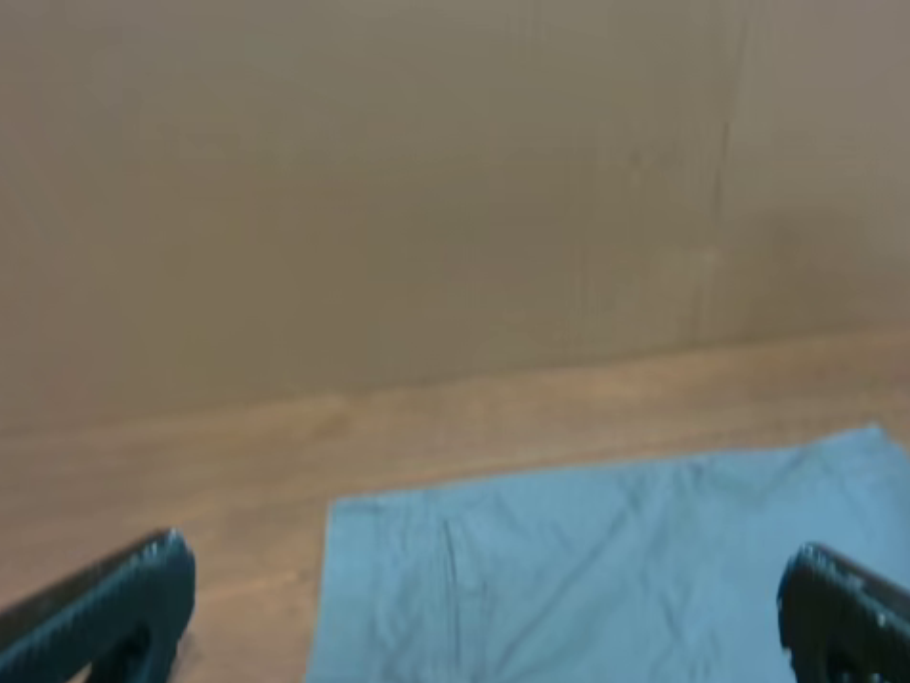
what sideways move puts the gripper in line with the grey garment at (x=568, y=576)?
right by 57mm
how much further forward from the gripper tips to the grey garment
267mm
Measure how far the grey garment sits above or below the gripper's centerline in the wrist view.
down by 284mm
